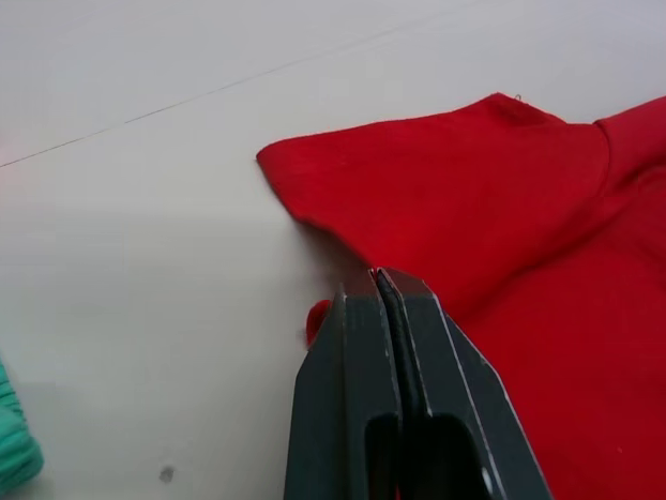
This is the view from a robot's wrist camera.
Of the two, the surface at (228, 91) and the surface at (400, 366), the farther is the surface at (228, 91).
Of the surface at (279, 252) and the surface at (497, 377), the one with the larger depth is the surface at (279, 252).
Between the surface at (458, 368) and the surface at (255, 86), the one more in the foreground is the surface at (458, 368).
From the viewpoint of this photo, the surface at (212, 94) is 19.6 centimetres away.
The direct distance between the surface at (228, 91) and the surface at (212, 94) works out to 0.8 centimetres.
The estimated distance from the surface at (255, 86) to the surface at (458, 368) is 18.1 centimetres.
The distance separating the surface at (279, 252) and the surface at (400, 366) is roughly 7.5 centimetres.
